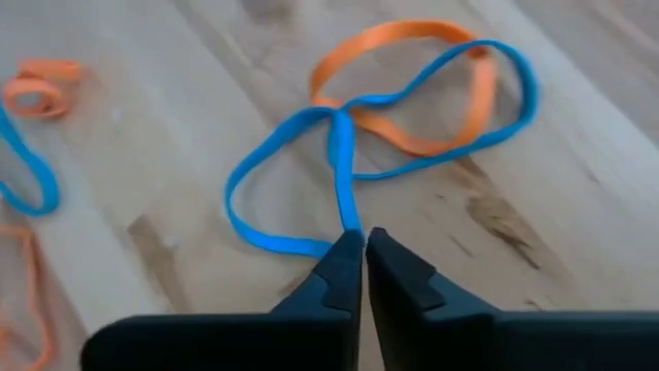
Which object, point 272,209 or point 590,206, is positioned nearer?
point 590,206

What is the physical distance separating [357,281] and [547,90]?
0.307ft

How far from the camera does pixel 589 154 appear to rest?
0.351ft

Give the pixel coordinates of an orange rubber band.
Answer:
(403,30)

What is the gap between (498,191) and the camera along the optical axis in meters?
0.11

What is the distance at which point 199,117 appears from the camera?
0.14m

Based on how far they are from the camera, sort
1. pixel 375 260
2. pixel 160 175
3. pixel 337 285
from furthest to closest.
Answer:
pixel 160 175 > pixel 375 260 > pixel 337 285

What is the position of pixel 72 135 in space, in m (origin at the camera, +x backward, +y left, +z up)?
(-0.157, 0.125, 0.023)

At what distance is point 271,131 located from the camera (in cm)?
13.3

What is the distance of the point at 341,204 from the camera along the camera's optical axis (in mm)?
120

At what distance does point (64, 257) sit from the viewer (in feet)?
0.51

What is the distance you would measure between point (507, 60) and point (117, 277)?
180 mm

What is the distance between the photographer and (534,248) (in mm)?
110

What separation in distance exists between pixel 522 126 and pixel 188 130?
12.9 cm

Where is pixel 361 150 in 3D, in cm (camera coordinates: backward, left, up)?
(-12.3, -0.9, 1.3)

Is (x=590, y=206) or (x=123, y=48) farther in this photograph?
(x=123, y=48)

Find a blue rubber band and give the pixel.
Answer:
(310, 170)

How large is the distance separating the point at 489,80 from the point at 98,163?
16.6 cm

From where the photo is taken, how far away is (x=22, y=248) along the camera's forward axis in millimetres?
161
